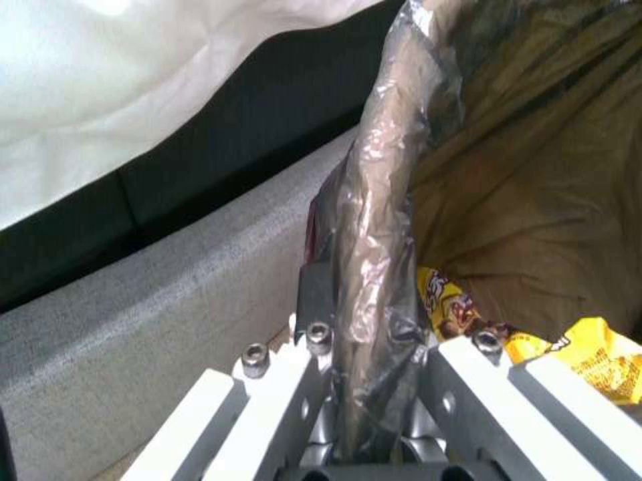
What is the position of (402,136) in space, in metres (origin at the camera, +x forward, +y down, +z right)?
(0.101, -0.025, 0.025)

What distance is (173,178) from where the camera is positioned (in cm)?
27.3

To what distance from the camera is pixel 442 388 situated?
0.287 ft

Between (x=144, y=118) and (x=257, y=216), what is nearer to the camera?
(x=144, y=118)

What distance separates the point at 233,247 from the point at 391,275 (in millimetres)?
185

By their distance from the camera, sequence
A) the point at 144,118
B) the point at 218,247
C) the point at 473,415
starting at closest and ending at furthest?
the point at 473,415 < the point at 144,118 < the point at 218,247

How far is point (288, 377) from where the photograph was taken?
0.279 feet

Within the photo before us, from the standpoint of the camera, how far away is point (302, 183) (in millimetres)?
303

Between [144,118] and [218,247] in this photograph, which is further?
[218,247]

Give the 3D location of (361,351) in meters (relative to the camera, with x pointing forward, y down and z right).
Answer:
(0.091, 0.022, 0.011)

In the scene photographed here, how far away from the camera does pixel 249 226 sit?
0.269 meters

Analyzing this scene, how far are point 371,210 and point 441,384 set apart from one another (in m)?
0.041

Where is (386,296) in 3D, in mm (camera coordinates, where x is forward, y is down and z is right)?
(94, 11, 19)

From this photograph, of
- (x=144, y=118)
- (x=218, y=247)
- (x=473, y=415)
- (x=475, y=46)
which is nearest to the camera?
(x=473, y=415)

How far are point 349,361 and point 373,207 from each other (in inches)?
1.34

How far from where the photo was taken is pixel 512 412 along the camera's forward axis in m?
0.070

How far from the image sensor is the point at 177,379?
0.286 meters

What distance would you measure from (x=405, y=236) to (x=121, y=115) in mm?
155

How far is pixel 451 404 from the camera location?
8.4cm

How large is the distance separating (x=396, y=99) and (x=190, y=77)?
0.136m

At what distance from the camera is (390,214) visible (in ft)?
0.321

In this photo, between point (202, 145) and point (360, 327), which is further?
point (202, 145)
